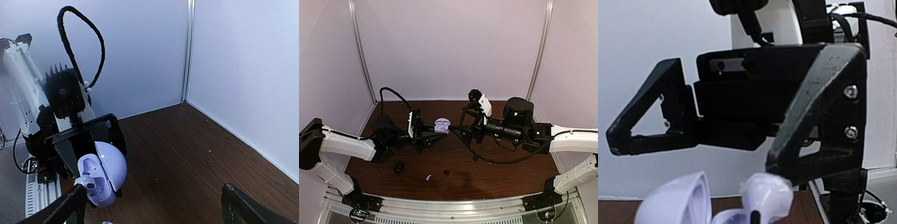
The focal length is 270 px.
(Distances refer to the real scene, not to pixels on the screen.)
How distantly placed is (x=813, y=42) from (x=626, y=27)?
0.619 meters

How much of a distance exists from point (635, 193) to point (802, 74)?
0.777 m

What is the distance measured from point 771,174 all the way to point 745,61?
9.2 centimetres

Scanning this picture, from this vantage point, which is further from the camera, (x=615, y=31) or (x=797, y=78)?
(x=615, y=31)

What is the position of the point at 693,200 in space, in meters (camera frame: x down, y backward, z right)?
(0.026, -0.076, -0.016)

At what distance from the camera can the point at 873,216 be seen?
521 millimetres

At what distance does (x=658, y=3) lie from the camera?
0.673 meters

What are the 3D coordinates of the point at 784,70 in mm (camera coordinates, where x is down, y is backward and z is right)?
(-24, -155, 21)

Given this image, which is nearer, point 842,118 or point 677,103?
point 842,118

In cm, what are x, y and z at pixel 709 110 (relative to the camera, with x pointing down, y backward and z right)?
(-0.1, -20.0, -2.8)

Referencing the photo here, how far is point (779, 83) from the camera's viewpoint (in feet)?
0.529

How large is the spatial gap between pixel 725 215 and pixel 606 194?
0.856m

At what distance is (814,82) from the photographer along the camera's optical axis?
11.2cm

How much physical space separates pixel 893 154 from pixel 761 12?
0.728 meters

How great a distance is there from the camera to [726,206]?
2.157 feet

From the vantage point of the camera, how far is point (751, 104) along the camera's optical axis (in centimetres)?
17.9

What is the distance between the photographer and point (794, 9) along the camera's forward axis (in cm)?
16.9

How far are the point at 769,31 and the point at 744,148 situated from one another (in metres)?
0.080

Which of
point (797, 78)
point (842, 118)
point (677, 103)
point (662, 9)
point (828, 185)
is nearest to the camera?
point (842, 118)

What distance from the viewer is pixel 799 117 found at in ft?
0.326

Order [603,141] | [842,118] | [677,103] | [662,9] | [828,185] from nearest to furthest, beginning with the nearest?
[842,118]
[677,103]
[828,185]
[662,9]
[603,141]

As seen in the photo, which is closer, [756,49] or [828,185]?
[756,49]

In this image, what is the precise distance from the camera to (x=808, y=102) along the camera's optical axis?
0.105 m
